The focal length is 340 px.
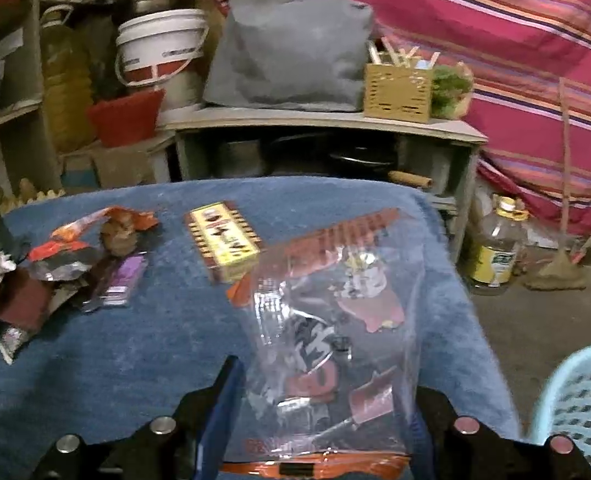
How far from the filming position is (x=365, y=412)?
0.287ft

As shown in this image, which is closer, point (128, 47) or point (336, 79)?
point (336, 79)

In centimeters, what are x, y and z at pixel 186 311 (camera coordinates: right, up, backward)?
(-9.1, -5.8, -26.6)

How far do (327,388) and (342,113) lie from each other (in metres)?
0.78

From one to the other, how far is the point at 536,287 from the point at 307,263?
4.115 feet

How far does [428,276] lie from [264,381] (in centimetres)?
22.7

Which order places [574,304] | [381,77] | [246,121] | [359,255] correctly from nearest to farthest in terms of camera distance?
[359,255] → [381,77] → [246,121] → [574,304]

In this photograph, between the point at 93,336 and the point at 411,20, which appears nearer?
the point at 93,336

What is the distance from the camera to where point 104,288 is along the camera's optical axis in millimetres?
279

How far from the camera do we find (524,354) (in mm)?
778

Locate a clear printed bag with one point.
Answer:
[340, 340]

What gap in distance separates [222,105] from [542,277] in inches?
49.54

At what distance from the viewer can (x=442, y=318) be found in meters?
0.24

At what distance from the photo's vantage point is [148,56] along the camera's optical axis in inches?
32.75

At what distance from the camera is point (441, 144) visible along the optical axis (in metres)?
0.75

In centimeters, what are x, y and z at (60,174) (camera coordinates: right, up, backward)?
(-64.8, 19.7, -76.2)

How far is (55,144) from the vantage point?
0.74m

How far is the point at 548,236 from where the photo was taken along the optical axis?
3.607ft
